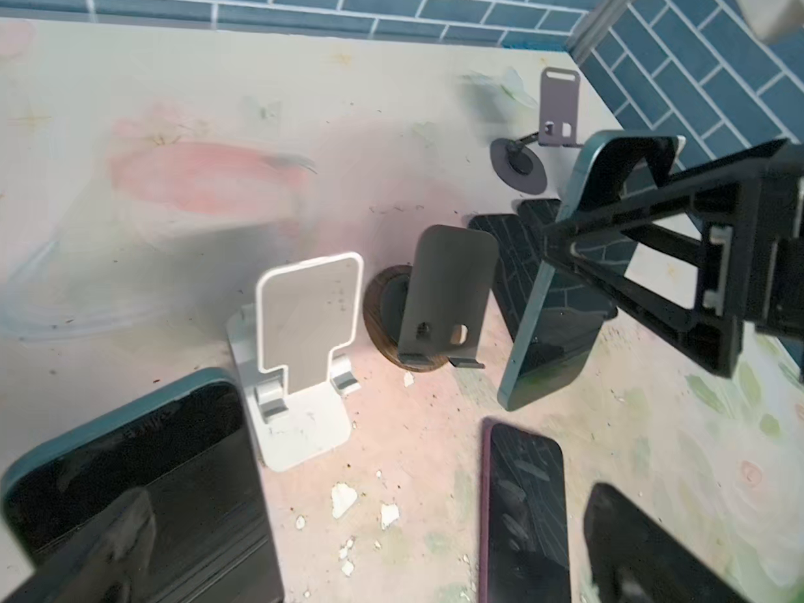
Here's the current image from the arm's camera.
How much approach distance remains between the fingertips and the dark phone near <523, 569>, in inches? 4.6
Do you know how far the fingertips are from the white stand near <288, 333>, in inches? 6.4
Homework: given the wrist camera view, must the robot's hand move up or down to point directly at the dark phone near <523, 569>? down
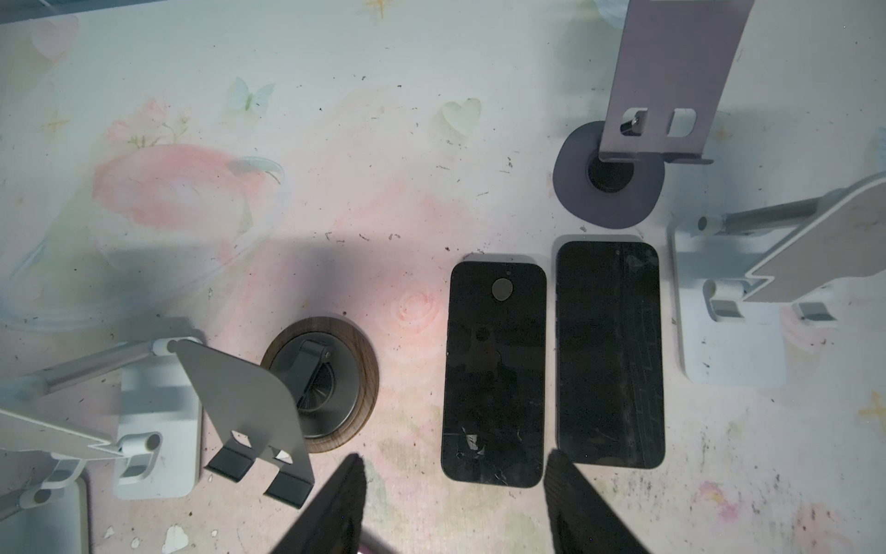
How much approach distance remains between the fingertips and the white folding stand near <761, 260>, in inches? 3.5
Do you know how far the fingertips are from the phone near <493, 395>, in inches? 5.5
Homework: given the wrist camera view, must the robot's hand move up or down to point directly at the white folding stand near <761, 260>? up
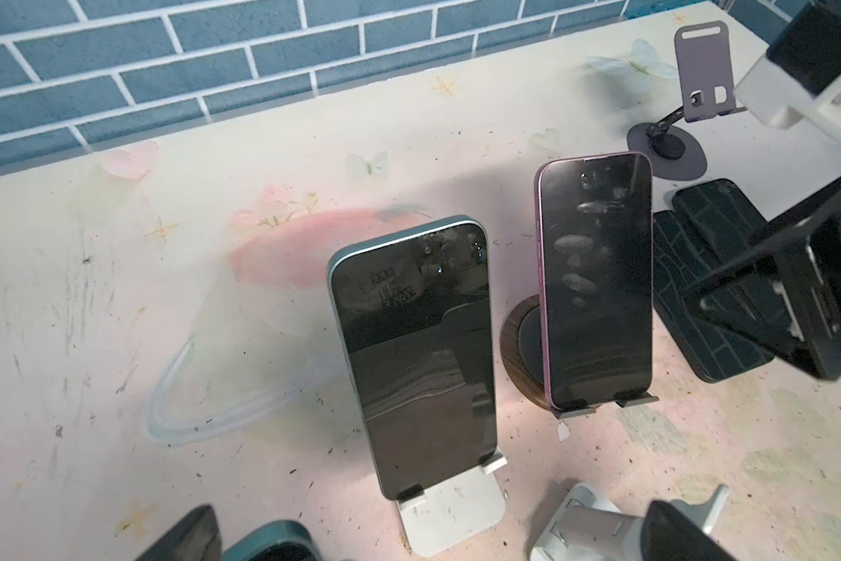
How much approach distance remains between the fingertips and the dark phone near <407, 282>, in inches? 3.7
Do you know how far the fingertips are from the purple phone near <593, 192>, in inches? 7.8
